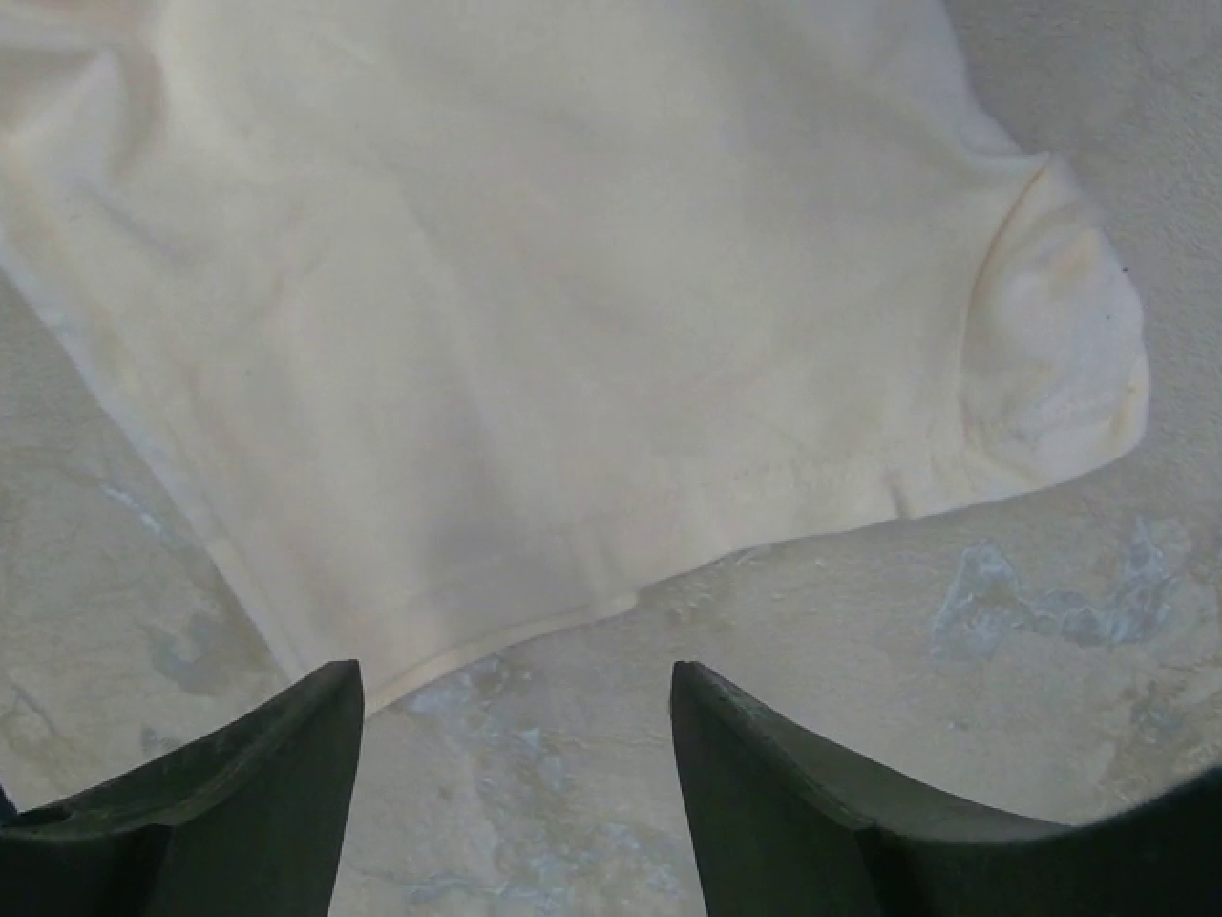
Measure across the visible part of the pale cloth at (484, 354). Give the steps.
Physical size ≈ 23.6 cm
Edge pixels: (71, 354), (1142, 354)
Size in pixels = 1142 - 71 = 1071 px
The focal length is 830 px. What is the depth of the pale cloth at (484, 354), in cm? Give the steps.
Depth = focal length · physical size / size in pixels = 830 · 23.6 / 1071 = 18.3 cm
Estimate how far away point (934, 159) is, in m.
0.17
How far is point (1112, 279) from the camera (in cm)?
17.7
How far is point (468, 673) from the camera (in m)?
0.20
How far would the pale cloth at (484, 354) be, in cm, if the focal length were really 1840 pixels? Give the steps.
Depth = focal length · physical size / size in pixels = 1840 · 23.6 / 1071 = 40.5 cm
